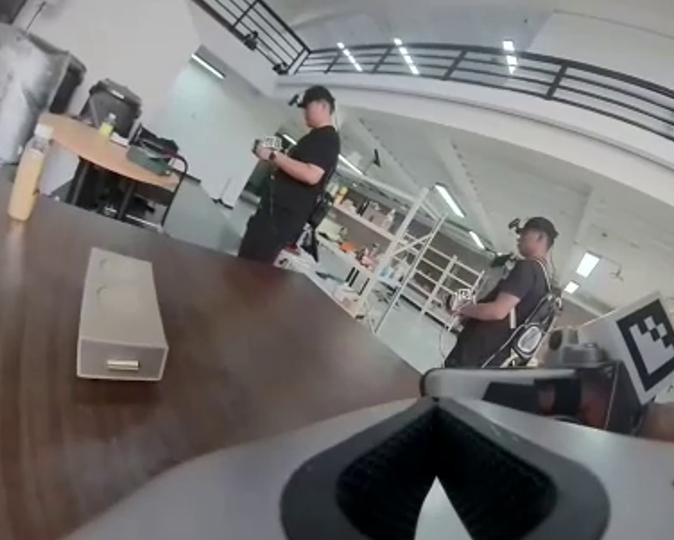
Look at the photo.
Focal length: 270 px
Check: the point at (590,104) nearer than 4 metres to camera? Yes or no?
Yes
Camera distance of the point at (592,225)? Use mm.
About 2327 millimetres
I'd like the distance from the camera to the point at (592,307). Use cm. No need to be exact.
About 395 centimetres
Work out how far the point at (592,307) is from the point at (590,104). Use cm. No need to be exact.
About 459 centimetres
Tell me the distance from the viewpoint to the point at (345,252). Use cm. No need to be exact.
About 293 centimetres
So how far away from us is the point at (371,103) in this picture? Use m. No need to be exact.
About 2.91 metres
